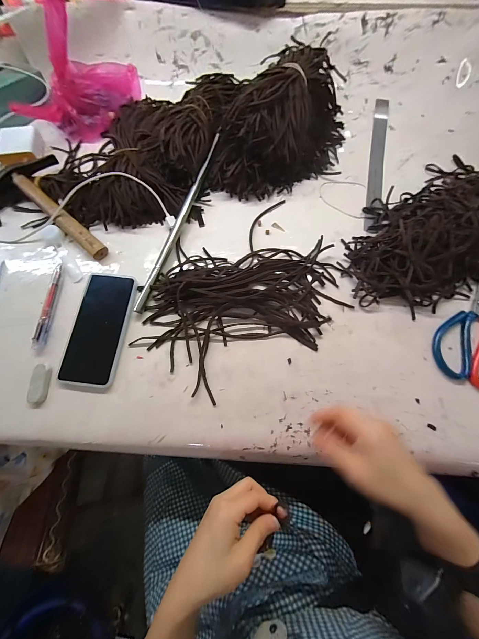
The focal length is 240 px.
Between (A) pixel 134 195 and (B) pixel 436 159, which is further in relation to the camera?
(B) pixel 436 159

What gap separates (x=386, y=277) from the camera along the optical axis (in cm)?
34.9

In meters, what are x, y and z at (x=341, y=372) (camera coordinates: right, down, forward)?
(0.141, 0.074, 0.335)

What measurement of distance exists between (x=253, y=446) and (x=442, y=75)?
76.4cm

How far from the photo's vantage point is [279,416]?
1.043 ft

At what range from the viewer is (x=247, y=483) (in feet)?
0.894

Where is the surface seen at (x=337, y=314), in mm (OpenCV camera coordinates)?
(144, -7, 358)

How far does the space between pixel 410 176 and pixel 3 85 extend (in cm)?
80.5

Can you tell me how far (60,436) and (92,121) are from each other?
0.541 m

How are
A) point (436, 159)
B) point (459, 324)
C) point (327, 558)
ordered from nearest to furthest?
point (327, 558)
point (459, 324)
point (436, 159)

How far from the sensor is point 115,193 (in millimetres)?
385

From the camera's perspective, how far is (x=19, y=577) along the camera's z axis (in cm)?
77.4

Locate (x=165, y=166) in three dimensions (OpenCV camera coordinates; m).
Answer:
(-0.121, -0.249, 0.397)

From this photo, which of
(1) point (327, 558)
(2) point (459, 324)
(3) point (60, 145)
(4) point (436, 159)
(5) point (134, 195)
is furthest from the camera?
(3) point (60, 145)

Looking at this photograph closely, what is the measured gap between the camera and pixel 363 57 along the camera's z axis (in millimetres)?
474

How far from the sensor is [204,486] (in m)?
0.430

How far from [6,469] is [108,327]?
36.0 centimetres

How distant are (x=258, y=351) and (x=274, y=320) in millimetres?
51

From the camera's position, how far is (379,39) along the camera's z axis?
45.9 centimetres

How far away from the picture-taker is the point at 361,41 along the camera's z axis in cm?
46.2

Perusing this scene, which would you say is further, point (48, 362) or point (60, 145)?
point (60, 145)

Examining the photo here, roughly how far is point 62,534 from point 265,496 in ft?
1.664

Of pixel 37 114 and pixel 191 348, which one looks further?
pixel 37 114
